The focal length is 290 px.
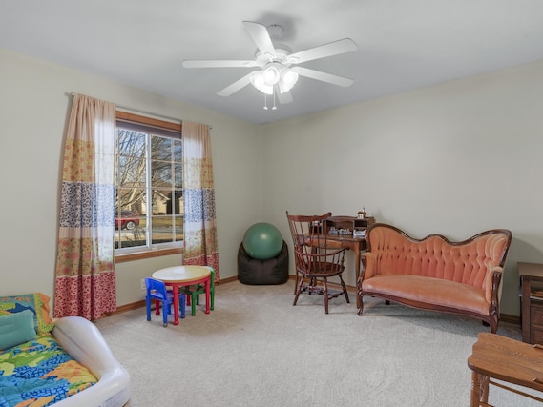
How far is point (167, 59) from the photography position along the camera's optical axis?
2814 millimetres

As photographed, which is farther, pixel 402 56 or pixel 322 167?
pixel 322 167

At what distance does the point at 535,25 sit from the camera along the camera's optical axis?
89.4 inches

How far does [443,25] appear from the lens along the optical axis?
7.41ft

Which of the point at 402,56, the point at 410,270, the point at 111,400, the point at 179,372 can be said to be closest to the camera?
the point at 111,400

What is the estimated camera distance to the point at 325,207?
173 inches

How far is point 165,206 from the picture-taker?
154 inches

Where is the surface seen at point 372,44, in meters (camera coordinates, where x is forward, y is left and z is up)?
(2.53, -0.88, 1.38)

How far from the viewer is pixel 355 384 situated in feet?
6.44

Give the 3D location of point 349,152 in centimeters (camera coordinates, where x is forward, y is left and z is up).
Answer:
(415, -111, 72)

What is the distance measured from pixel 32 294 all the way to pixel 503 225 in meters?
4.58

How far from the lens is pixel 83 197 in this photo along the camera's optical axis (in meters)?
2.99

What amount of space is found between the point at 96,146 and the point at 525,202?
14.6 feet

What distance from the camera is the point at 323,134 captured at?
4.40 metres

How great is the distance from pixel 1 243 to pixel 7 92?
1337mm

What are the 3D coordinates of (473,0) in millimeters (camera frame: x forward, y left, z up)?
(1978, -1373, 1380)

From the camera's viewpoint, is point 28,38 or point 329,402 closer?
point 329,402

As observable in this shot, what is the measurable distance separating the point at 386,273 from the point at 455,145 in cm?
166

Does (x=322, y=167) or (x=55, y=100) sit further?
(x=322, y=167)

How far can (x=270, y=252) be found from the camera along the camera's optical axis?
4.38m

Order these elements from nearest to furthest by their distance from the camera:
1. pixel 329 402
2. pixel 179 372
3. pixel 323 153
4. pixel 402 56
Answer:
pixel 329 402
pixel 179 372
pixel 402 56
pixel 323 153

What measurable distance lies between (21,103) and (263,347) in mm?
3094

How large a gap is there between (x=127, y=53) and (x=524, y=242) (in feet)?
14.0
